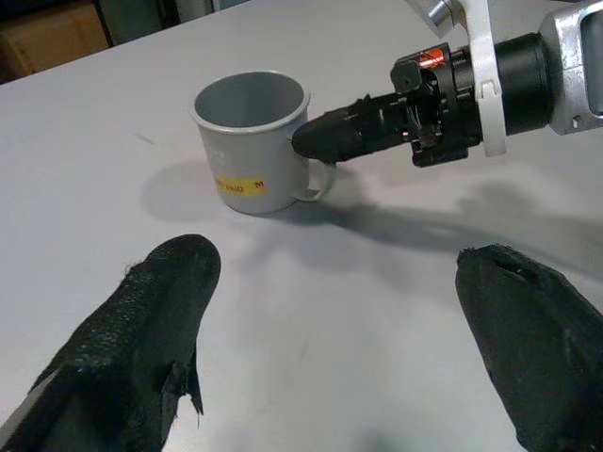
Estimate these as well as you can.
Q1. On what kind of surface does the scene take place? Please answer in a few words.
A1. A smooth white tabletop.

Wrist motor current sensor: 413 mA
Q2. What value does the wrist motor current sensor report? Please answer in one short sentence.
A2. The wrist motor current sensor reports 413 mA.

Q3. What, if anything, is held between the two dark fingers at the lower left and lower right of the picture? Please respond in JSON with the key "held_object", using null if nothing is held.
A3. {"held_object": null}

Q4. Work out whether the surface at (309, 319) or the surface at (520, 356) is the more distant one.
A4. It's the surface at (309, 319).

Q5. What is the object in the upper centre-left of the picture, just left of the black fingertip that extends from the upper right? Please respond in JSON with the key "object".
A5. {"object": "grey mug"}

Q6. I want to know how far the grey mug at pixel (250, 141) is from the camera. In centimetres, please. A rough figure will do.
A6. Looks like 26 centimetres.

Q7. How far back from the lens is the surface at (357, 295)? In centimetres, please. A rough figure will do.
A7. About 26 centimetres.

